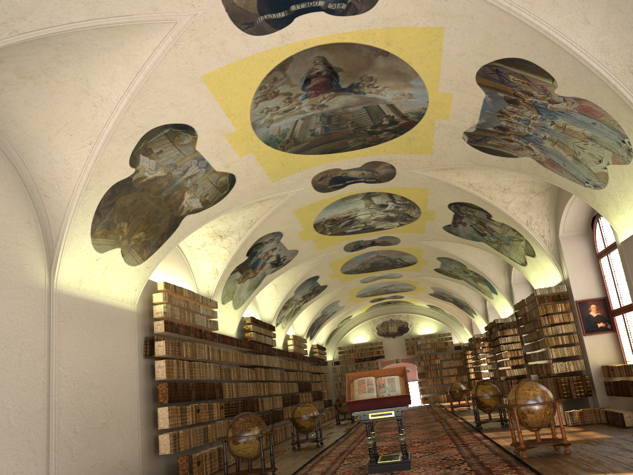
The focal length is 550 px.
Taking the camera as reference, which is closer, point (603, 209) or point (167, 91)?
point (167, 91)

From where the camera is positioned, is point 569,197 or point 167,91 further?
point 569,197

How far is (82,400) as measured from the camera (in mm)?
10464

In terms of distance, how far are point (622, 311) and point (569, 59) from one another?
840cm

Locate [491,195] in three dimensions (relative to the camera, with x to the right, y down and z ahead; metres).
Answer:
(5.07, -1.54, 15.87)

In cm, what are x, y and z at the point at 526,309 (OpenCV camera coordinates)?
(679, 197, 1772)

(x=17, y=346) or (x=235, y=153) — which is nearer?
(x=17, y=346)

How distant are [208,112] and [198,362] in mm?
8426

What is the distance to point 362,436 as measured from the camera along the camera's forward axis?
19.2m

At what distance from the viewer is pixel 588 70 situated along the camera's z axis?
8786 mm

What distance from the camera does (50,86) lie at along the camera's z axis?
28.5ft

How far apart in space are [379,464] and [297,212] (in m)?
8.78

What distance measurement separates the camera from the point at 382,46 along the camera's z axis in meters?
9.72

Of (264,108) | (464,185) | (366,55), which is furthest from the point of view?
(464,185)

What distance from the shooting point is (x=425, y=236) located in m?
21.9

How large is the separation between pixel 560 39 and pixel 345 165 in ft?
23.4

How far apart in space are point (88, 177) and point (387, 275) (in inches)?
874

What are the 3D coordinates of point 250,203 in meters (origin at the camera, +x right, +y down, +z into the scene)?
(-1.83, -1.24, 15.21)

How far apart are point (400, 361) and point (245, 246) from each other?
2644 cm

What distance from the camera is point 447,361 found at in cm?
3960

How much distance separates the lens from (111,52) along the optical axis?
8.42 m

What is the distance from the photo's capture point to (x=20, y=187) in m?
9.77

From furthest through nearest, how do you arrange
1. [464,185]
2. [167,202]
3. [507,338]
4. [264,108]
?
[507,338]
[464,185]
[167,202]
[264,108]
